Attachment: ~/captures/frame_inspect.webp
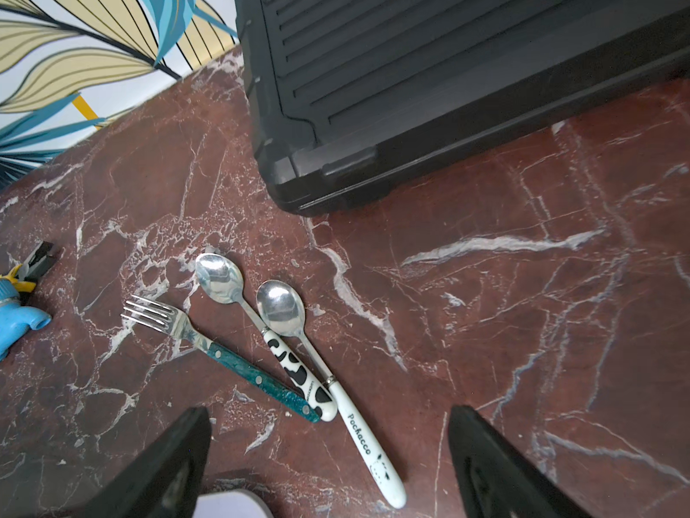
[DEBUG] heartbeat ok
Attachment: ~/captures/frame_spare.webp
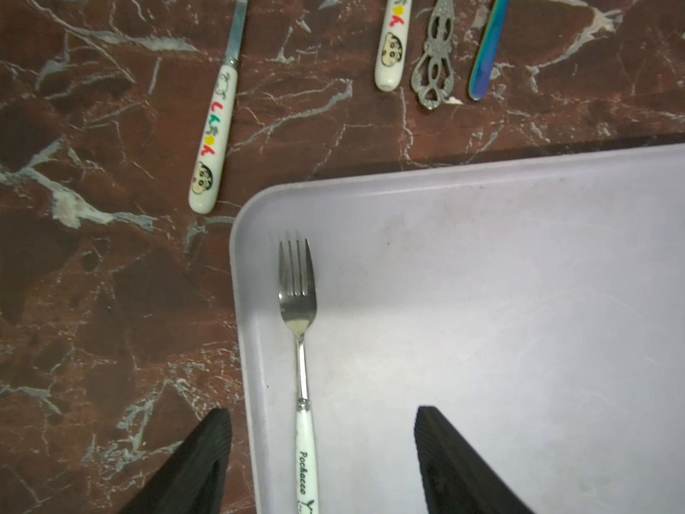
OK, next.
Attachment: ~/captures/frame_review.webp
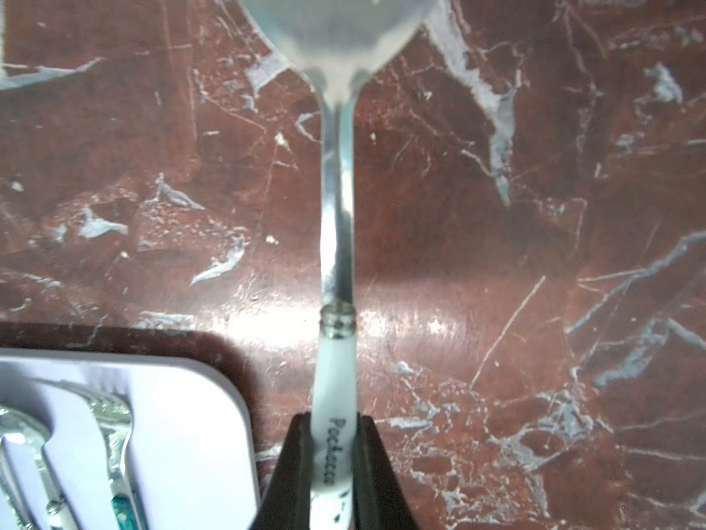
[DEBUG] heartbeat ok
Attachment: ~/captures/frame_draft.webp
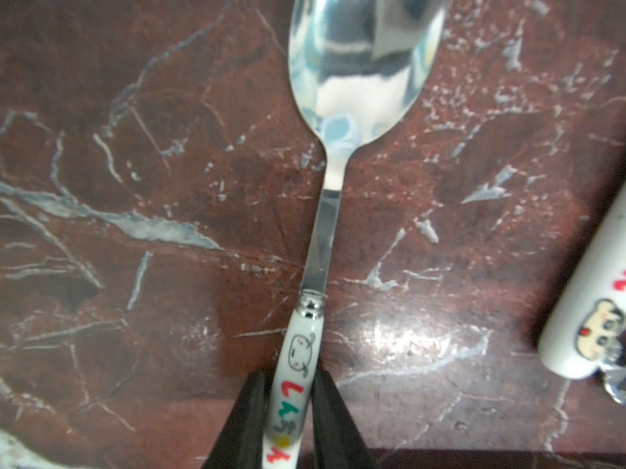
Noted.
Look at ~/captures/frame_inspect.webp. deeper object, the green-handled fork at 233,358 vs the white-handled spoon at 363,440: The green-handled fork.
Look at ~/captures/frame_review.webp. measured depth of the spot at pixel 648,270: 0.13 m.
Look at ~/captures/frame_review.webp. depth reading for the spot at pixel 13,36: 0.11 m.
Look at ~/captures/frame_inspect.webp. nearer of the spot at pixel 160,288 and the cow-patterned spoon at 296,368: The cow-patterned spoon at 296,368.
